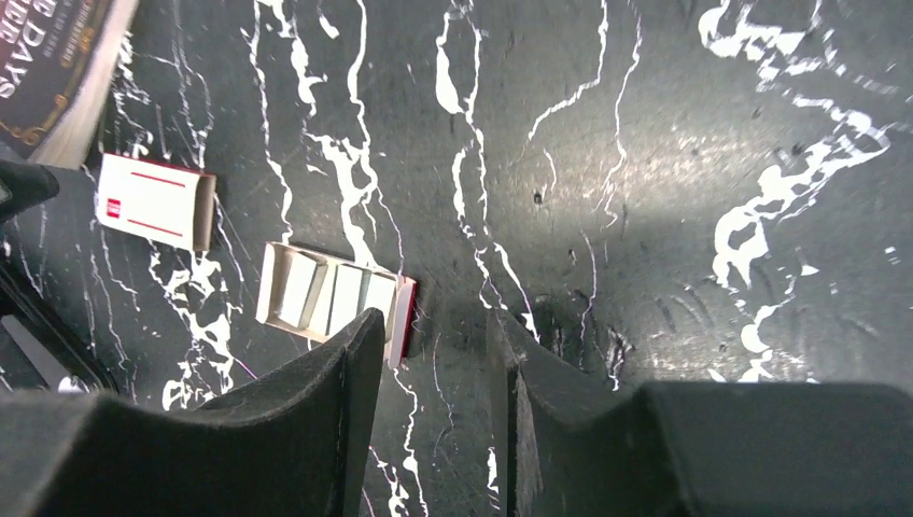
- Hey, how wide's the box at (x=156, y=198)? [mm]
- About 38 millimetres
